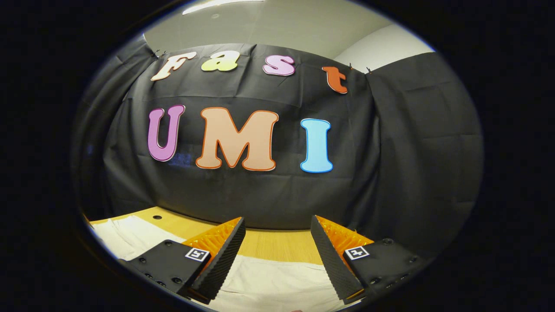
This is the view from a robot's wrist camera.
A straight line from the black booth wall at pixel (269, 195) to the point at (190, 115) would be 58 cm long.
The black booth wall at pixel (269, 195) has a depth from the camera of 62 cm.
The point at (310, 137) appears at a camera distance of 68 cm.
